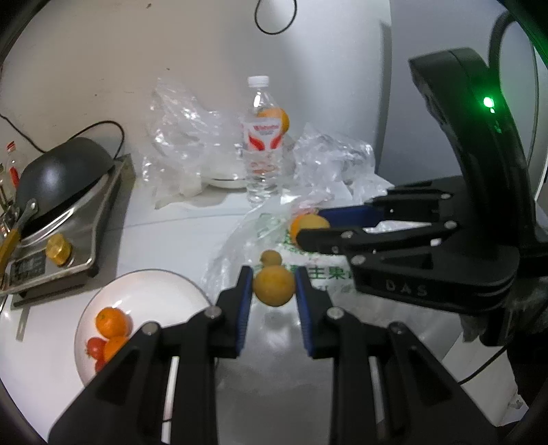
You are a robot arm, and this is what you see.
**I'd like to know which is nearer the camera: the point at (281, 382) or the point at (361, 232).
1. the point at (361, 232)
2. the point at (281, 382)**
1.

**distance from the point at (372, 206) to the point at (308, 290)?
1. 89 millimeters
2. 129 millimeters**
1.

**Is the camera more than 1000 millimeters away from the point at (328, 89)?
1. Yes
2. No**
2.

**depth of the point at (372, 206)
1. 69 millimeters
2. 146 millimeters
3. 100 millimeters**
2.

